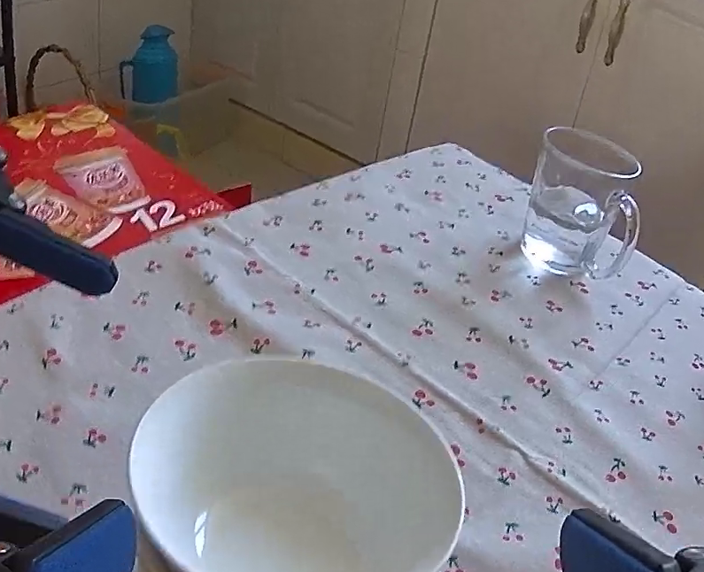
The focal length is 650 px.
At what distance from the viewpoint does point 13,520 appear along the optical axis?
15.2cm

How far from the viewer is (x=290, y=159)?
1.81 metres

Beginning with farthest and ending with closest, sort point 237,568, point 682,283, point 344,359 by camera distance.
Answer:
point 682,283, point 344,359, point 237,568

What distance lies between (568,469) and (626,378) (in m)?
0.11

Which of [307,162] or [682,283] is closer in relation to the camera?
[682,283]

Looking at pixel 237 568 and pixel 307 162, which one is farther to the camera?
pixel 307 162

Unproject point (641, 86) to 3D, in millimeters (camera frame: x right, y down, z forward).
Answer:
(531, -380, 1103)

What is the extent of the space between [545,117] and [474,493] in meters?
1.10

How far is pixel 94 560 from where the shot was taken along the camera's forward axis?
10.2 centimetres

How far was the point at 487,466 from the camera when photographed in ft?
1.11

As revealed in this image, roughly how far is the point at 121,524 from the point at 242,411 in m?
0.13

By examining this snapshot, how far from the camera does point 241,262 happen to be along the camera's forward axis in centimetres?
45.1

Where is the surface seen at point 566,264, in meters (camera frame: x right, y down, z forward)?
(0.169, -0.019, 0.504)

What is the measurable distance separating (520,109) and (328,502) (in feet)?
3.95

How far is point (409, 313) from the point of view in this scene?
435 millimetres

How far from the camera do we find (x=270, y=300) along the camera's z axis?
1.391ft

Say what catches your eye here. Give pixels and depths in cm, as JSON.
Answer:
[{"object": "red box", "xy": [82, 195], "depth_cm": 55.0}]

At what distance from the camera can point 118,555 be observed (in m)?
0.11
